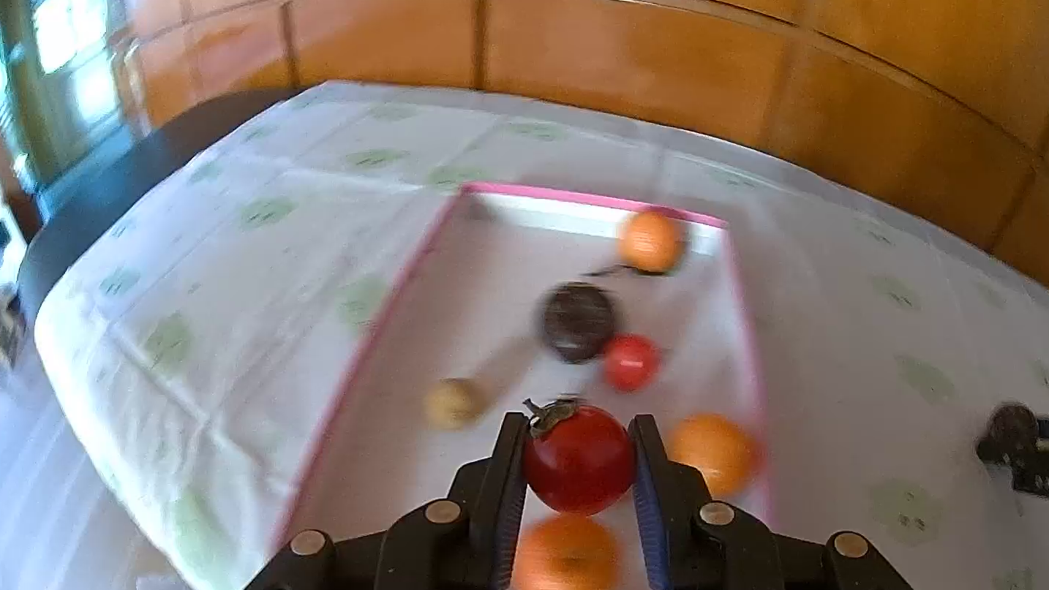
- From the middle of the image, which direction, right or left, should a sideways sweep go so that it reaches the border having never met the orange located at (708, 443)?
- Left.
- If the photo were flipped upside down, which of the orange located at (708, 443) or the dark round fruit located at (578, 317) would end up nearer the bottom edge?
- The dark round fruit.
- With pixel rows counted downward from the top edge, which has the smaller row number, the orange located at (708, 443) or the dark round fruit located at (578, 317)?
- The dark round fruit.
- To set a sponge in the same half of the image as the orange located at (708, 443), should the robot put it in the right or left half?
- Right.
